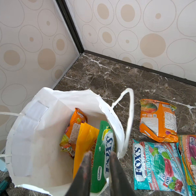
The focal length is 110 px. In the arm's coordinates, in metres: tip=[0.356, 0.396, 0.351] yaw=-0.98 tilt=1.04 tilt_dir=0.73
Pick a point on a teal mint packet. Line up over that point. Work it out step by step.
Teal mint packet: at (157, 163)
Going straight down, the gripper lands at: (122, 166)
Offset right in the picture: about 0.105 m
Offset up in the picture: about 0.006 m
Picture right, in the arm's axes = (cos(yaw), sin(yaw)) = (cos(-0.98), sin(-0.98)) = (0.557, -0.830)
Picture up, in the arm's axes = (-sin(yaw), cos(yaw)) = (0.830, 0.557)
Move = offset right * picture right + offset up * picture up = 0.105 * (0.557, -0.830) + 0.006 * (0.830, 0.557) = (0.063, -0.084) m
Goal = tip + move = (0.356, 0.396) + (0.063, -0.084) = (0.419, 0.312) m
Length of the move = sqrt(0.063^2 + (-0.084)^2) = 0.105 m
Lined up before the move (within 0.02 m)? 0.105 >= 0.02, so no
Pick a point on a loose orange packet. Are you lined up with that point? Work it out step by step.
Loose orange packet: at (158, 120)
Going straight down, the gripper lands at: (122, 166)
Offset right in the picture: about 0.137 m
Offset up in the picture: about 0.124 m
Picture right, in the arm's axes = (cos(yaw), sin(yaw)) = (cos(-0.98), sin(-0.98)) = (0.557, -0.830)
Picture up, in the arm's axes = (-sin(yaw), cos(yaw)) = (0.830, 0.557)
Move = offset right * picture right + offset up * picture up = 0.137 * (0.557, -0.830) + 0.124 * (0.830, 0.557) = (0.179, -0.045) m
Goal = tip + move = (0.356, 0.396) + (0.179, -0.045) = (0.535, 0.351) m
Length of the move = sqrt(0.179^2 + (-0.045)^2) = 0.185 m
Lined up (within 0.02 m)? 0.185 >= 0.02, so no
